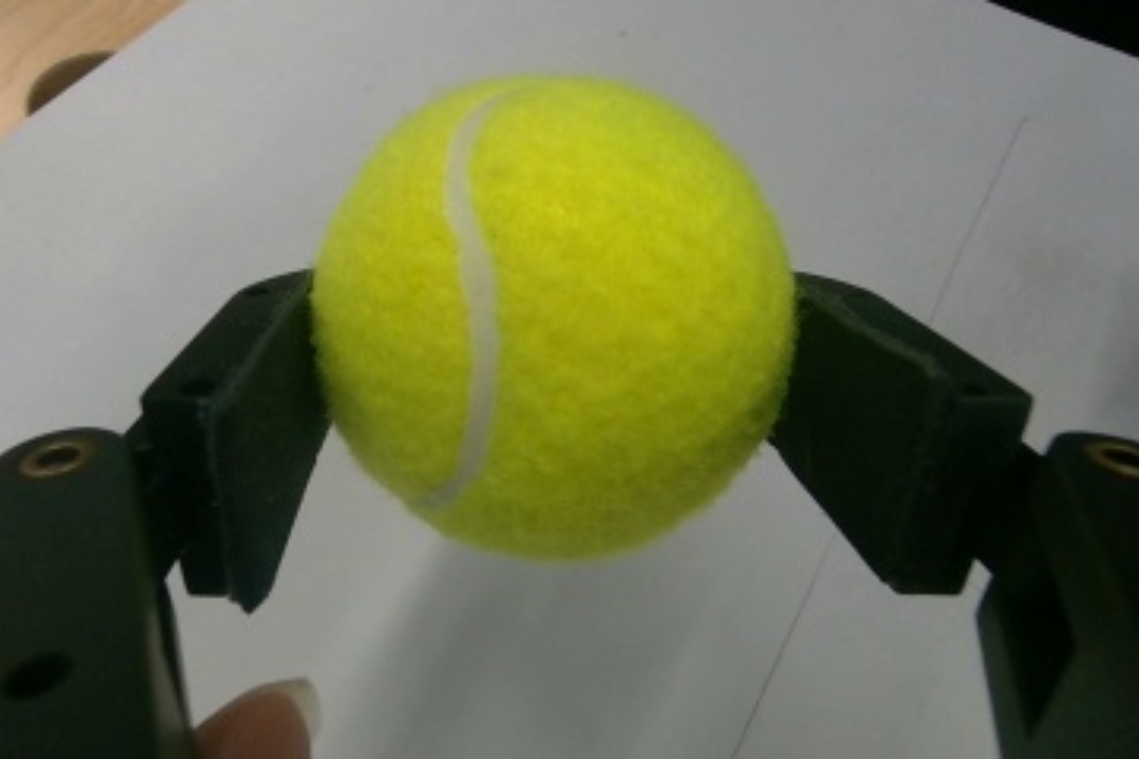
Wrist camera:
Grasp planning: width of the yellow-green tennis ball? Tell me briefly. Looks like 7cm.
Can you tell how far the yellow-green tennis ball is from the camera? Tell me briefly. Around 8cm.
